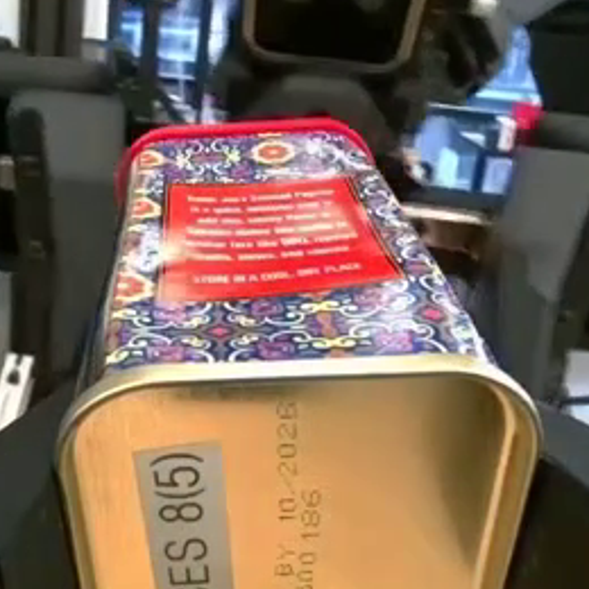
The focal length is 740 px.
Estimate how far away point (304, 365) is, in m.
0.07
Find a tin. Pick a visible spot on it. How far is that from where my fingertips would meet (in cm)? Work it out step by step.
Where the fingertips would meet: at (288, 404), depth ≈ 10.9 cm
Tin: at (300, 431), depth ≈ 7.5 cm
Forward = object depth - fingertip depth = 7.5 - 10.9 = -3.4 cm
Right of the fingertips ≈ -0.2 cm
Down from the fingertips ≈ -0.3 cm
Straight-line distance = √(forward² + right² + down²) = √((-3.4)² + (-0.2)² + (-0.3)²) = 3.4 cm
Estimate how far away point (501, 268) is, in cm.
16.3
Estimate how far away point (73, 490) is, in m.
0.07
